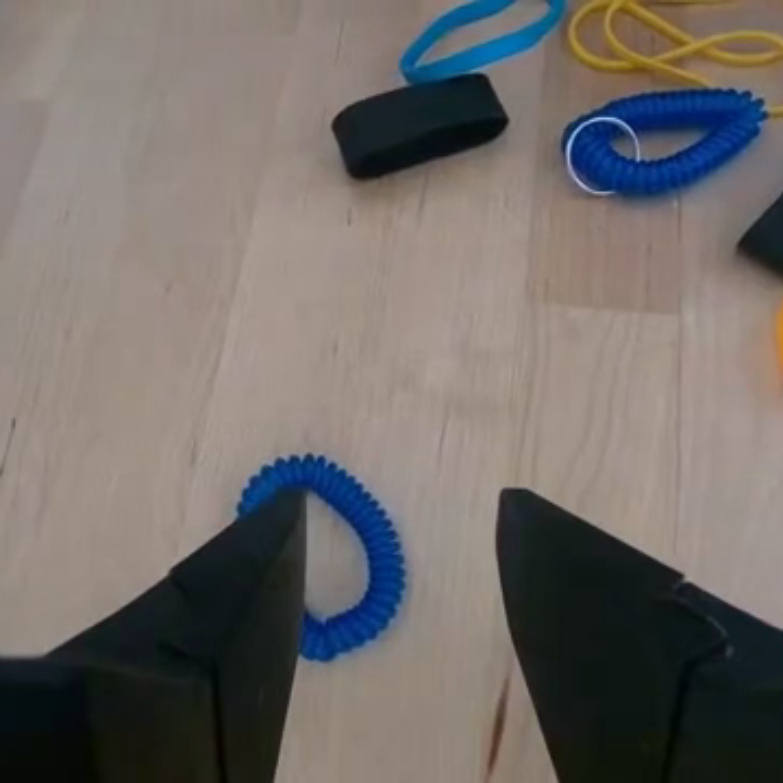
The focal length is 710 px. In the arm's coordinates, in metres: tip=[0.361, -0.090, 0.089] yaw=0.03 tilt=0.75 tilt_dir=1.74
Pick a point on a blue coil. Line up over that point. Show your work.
Blue coil: at (336, 634)
Going straight down, the gripper lands at: (415, 595)
Gap right in the image: about -0.022 m
Gap up in the image: about -0.010 m
Image right, in the arm's axes = (cos(yaw), sin(yaw)) = (cos(0.03), sin(0.03)) = (1.000, 0.030)
Image up, in the arm's axes = (-sin(yaw), cos(yaw)) = (-0.030, 1.000)
Move = gap right * image right + gap up * image up = -0.022 * (1.000, 0.030) + (-0.010) * (-0.030, 1.000) = (-0.022, -0.011) m
Goal = tip + move = (0.361, -0.090) + (-0.022, -0.011) = (0.339, -0.101) m
Distance to move = sqrt((-0.022)^2 + (-0.011)^2) = 0.025 m
Lined up to begin with (within 0.02 m)? 0.025 >= 0.02, so no
